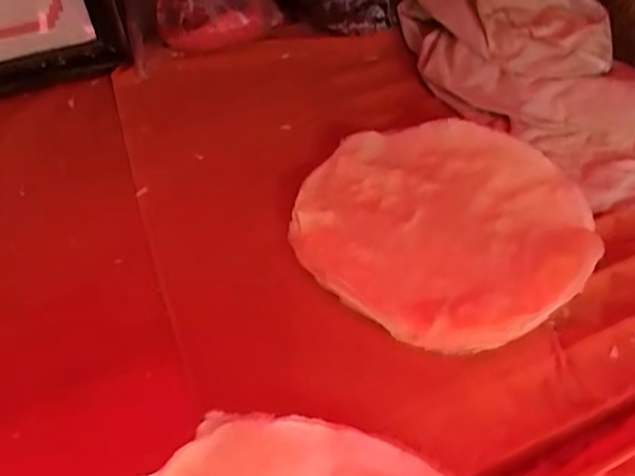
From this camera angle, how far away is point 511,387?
1.783 ft

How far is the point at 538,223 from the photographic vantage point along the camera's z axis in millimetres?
679

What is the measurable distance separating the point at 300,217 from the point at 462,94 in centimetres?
36.7

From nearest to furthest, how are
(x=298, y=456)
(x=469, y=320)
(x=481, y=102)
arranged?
(x=298, y=456)
(x=469, y=320)
(x=481, y=102)

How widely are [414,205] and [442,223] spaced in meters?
0.042

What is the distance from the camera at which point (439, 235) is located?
2.176 ft

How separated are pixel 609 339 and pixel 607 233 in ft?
0.516

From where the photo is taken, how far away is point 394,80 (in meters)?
0.871

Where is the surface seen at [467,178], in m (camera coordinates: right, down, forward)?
(0.197, -0.079, 0.723)

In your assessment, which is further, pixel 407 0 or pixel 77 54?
pixel 407 0

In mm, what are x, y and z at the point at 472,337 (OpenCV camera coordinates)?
(161, 103, 569)

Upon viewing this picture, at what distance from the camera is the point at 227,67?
2.498ft

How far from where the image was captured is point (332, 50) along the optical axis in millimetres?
864

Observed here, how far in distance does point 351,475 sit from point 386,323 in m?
0.165

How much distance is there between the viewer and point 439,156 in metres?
0.738

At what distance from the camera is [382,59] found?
35.62 inches

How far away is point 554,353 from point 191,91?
22.25 inches

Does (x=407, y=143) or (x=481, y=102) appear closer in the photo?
(x=407, y=143)

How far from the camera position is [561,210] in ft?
2.253

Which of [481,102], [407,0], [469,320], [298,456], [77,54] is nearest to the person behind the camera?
[298,456]

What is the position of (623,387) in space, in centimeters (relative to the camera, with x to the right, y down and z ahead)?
(30.2, 14.8, 54.3)

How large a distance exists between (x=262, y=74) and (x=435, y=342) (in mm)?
468

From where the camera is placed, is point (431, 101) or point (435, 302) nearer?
point (435, 302)
